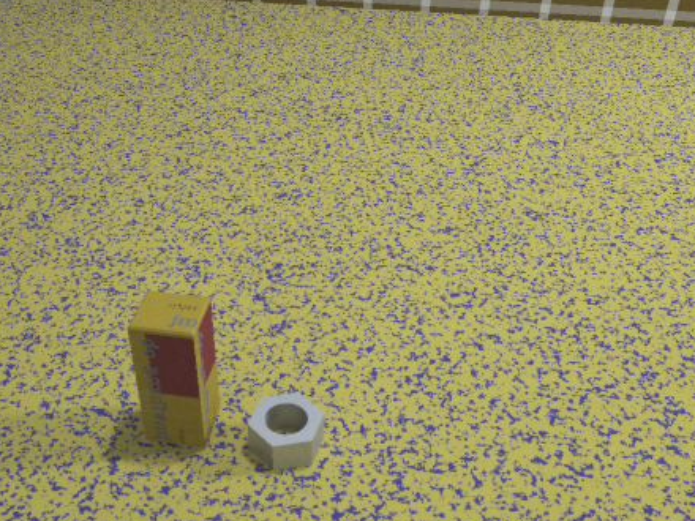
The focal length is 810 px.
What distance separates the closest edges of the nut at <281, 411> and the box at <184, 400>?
1.6cm
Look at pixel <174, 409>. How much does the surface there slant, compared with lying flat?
90 degrees
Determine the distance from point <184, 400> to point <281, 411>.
4.0cm
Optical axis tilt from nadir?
55 degrees
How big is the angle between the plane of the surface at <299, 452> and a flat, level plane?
90 degrees
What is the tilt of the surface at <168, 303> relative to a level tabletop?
0 degrees
